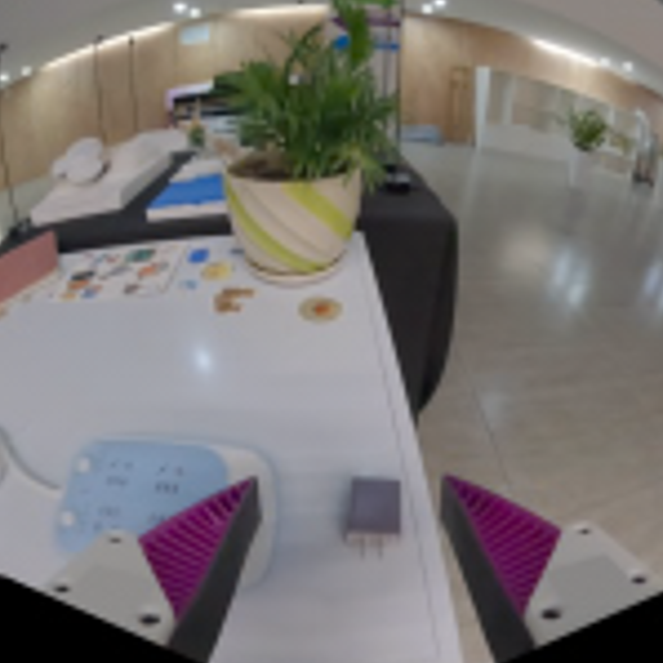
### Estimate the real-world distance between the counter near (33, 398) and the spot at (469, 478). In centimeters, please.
About 121.0cm.

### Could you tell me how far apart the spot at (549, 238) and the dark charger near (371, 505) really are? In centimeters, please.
About 303.1cm.

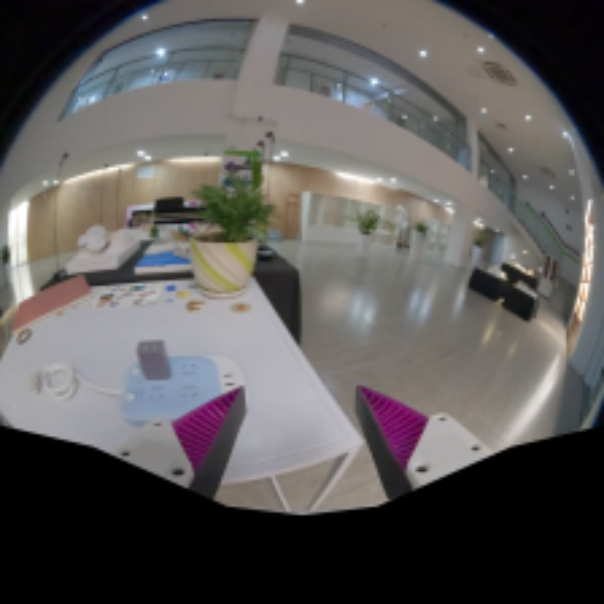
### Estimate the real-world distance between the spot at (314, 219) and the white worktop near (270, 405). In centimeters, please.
About 564.4cm.

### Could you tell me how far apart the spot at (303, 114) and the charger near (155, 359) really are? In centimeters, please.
About 405.3cm.

